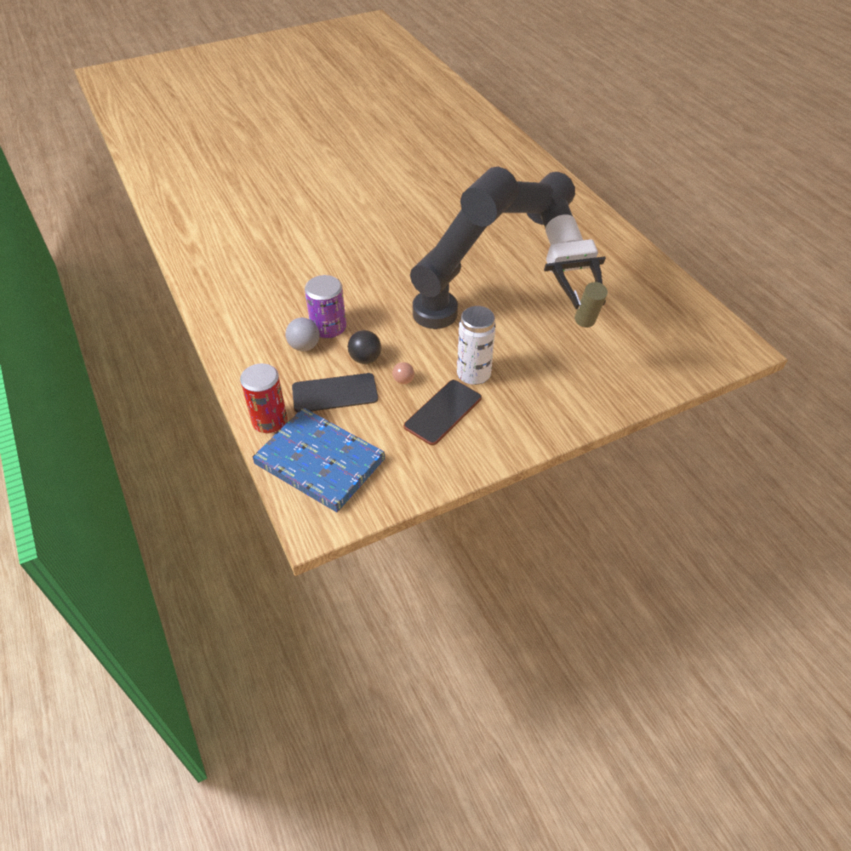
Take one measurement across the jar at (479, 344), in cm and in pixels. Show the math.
Real size ≈ 6.2 cm
Opposite edges: (458, 343), (492, 346)
Apparent size = sqrt((492 - 458)^2 + (346 - 343)^2) = 34 px
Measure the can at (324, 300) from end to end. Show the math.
Real size ≈ 12.7 cm
Opposite edges: (322, 275), (328, 338)
Apparent size = sqrt((328 - 322)^2 + (338 - 275)^2) = 63 px
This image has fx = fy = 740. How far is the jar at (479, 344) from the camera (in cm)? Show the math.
Depth = focal length * real size / apparent size = 740 * 6.2 / 34 = 134.9 cm
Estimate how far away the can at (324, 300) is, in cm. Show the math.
Depth = focal length * real size / apparent size = 740 * 12.7 / 63 = 149.2 cm
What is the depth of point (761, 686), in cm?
172.3
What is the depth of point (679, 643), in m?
1.79
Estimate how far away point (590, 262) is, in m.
1.37
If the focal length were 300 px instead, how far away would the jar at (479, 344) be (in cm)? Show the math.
Depth = focal length * real size / apparent size = 300 * 6.2 / 34 = 54.7 cm
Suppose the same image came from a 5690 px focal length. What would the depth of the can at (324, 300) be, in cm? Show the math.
Depth = focal length * real size / apparent size = 5690 * 12.7 / 63 = 1147.0 cm
